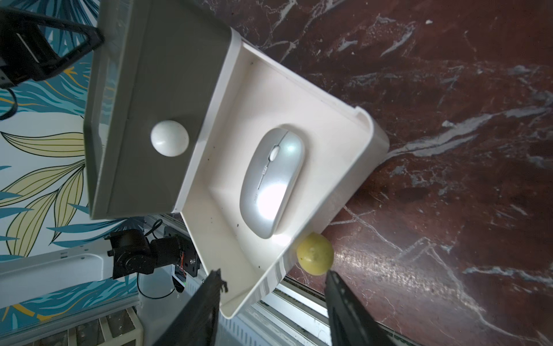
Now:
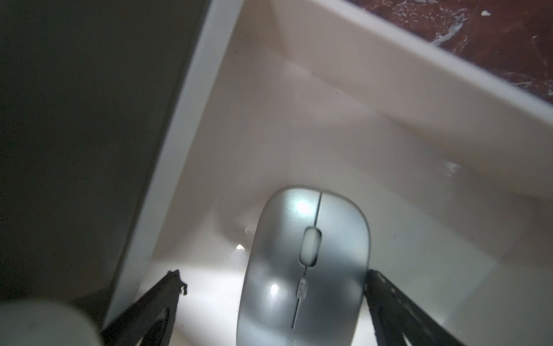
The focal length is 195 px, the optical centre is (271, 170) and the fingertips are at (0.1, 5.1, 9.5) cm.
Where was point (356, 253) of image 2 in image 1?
[294, 152]
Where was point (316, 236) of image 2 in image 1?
[277, 149]
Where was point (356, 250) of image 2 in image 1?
[294, 150]
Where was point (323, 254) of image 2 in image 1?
[279, 155]
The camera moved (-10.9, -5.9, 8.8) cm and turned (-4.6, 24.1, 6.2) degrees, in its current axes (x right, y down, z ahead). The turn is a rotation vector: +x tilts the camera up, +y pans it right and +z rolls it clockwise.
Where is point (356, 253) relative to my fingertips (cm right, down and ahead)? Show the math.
In image 1: (294, 152)
Lens distortion: small
With the camera's turn undone = (294, 152) rotated by (4.6, -24.1, -6.2) degrees = (207, 137)
Parallax in x = 207 - 356 = -149 px
Pixels from centre = 207 - 271 = -64 px
Depth = (focal length × move right - pixels from centre × move ahead) / parallax = (195 × (-10.9) - (-64) × 8.8) / (-149) = (-2125.5 - (-563.2)) / (-149) = -1562.3 / (-149) = 10.5 cm
Right of the camera ≈ 4.6 cm
Down from the camera ≈ 4.2 cm
Offset = (right, down, depth) - fingertips = (4.6, 4.2, 10.5) - (0.1, 5.1, 9.5) = (4.5, -0.9, 1.0) cm
Between the fingers? maybe
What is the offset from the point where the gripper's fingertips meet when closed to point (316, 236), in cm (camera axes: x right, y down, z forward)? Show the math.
In image 1: (277, 149)
Lens distortion: small
With the camera's turn undone = (277, 149) rotated by (4.6, -24.1, -6.2) degrees = (187, 135)
Parallax in x = 187 - 316 = -129 px
Pixels from centre = 187 - 271 = -84 px
Depth = (focal length × move right - pixels from centre × move ahead) / parallax = (195 × (-10.9) - (-84) × 8.8) / (-129) = (-2125.5 - (-739.2)) / (-129) = -1386.3 / (-129) = 10.7 cm
Right of the camera ≈ 2.5 cm
Down from the camera ≈ 3.4 cm
Offset = (right, down, depth) - fingertips = (2.5, 3.4, 10.7) - (0.1, 5.1, 9.5) = (2.4, -1.7, 1.2) cm
Between the fingers? no
